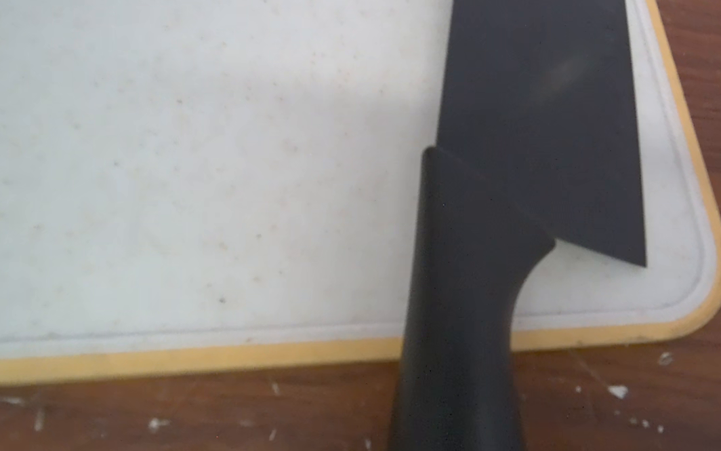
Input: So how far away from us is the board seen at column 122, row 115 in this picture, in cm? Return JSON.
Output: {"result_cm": 12.8}
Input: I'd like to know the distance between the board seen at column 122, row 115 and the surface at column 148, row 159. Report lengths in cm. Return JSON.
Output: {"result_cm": 1.4}
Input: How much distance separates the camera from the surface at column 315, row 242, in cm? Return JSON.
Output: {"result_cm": 11.6}
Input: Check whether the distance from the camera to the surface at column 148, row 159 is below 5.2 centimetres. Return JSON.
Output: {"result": false}
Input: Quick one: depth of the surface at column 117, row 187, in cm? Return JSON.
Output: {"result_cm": 12.0}
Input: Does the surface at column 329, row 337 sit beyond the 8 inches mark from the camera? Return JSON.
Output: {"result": false}
